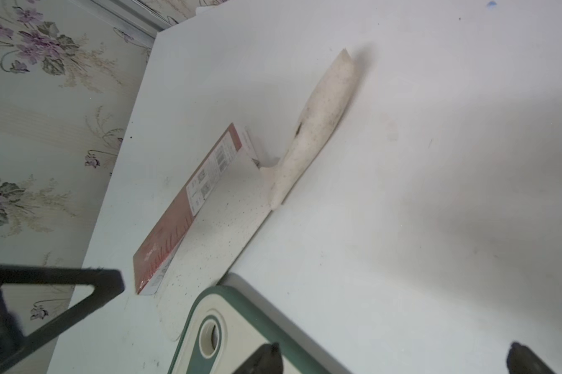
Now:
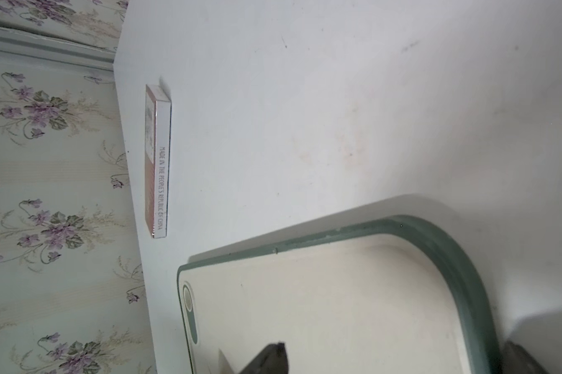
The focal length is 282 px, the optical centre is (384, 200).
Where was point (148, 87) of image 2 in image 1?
[233, 128]
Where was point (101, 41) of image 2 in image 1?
[158, 5]
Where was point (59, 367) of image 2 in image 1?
out of view
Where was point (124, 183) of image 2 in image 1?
[101, 164]
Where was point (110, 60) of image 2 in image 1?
[157, 27]
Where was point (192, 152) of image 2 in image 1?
[279, 257]
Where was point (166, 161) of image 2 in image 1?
[214, 222]
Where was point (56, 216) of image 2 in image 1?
out of view
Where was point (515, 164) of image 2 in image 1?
out of view
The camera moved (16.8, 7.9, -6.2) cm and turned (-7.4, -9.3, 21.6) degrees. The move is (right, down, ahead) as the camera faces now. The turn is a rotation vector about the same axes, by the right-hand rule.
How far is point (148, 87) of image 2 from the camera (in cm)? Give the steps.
Match in image 1: (233, 128)
Lens distortion: small, but non-square pixels can throw off triangulation
Depth ≈ 33.8 cm
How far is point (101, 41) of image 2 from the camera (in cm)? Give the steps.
Match in image 1: (158, 5)
Lens distortion: small, but non-square pixels can throw off triangulation
Depth ≈ 55.4 cm
